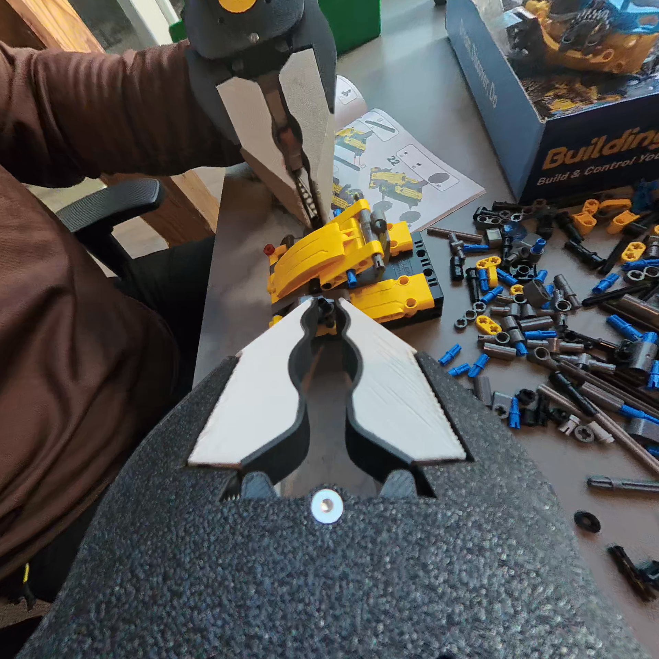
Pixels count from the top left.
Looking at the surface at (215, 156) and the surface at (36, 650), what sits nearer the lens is the surface at (36, 650).
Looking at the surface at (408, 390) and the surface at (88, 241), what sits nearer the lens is the surface at (408, 390).
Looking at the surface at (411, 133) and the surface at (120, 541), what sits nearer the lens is the surface at (120, 541).
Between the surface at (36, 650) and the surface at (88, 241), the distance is 58 centimeters.
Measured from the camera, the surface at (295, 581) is 4 centimeters away.
